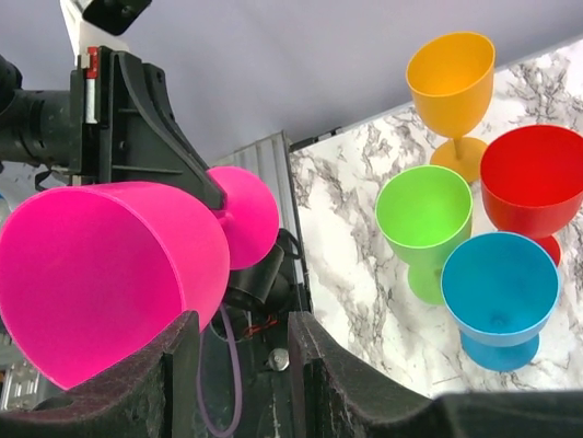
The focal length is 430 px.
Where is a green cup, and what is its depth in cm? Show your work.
Position in the image: (426, 203)
Opposite edges: (376, 211), (458, 244)
Size in the image = √((458 - 376)² + (244 - 211)²) = 88 px
Actual size ≈ 7.9 cm
Distance from the camera = focal length · actual size / size in the image = 430 · 7.9 / 88 = 38.6 cm
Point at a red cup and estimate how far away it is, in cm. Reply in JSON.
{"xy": [539, 169], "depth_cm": 38.6}
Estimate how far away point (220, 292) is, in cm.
17.5
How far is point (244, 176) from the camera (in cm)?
30.1
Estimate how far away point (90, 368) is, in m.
0.18
